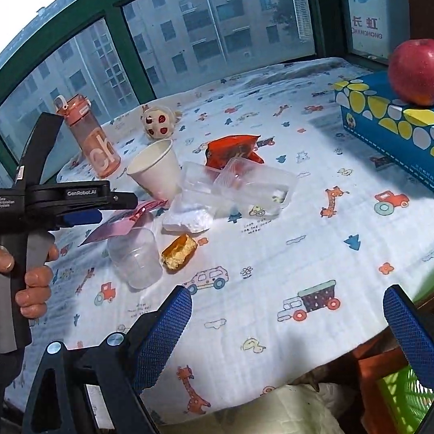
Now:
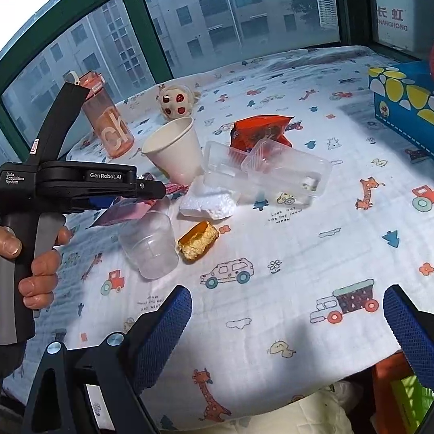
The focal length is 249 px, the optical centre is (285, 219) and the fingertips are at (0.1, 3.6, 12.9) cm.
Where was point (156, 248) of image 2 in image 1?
[142, 260]
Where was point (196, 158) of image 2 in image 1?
[175, 177]
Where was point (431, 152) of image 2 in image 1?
[395, 158]
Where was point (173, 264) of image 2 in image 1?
[157, 274]
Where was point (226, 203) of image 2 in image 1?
[203, 217]
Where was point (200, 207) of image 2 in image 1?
[180, 222]
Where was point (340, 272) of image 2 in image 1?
[304, 275]
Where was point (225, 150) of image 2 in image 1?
[201, 169]
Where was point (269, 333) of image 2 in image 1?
[242, 331]
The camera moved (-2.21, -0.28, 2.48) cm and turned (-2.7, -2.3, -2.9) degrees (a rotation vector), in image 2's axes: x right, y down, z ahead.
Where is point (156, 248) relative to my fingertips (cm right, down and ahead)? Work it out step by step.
Same point in image 1: (142, 260)
Lens distortion: too large to triangulate
Depth ~ 23.3 cm
Right of the camera ~ -13.5 cm
Down from the camera ~ 3.0 cm
From the fingertips = (right, down, depth) - fingertips = (-13.5, 3.0, 23.3) - (0.1, 3.6, 12.9) = (-13.6, -0.6, 10.4) cm
Between the fingers? no
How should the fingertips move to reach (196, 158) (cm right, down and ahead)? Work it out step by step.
Same point in image 1: (175, 177)
Lens distortion: too large to triangulate
Depth ~ 30.0 cm
Right of the camera ~ -11.5 cm
Down from the camera ~ -8.0 cm
From the fingertips = (right, down, depth) - fingertips = (-11.5, -8.0, 30.0) - (0.1, 3.6, 12.9) = (-11.6, -11.6, 17.1) cm
Between the fingers? no
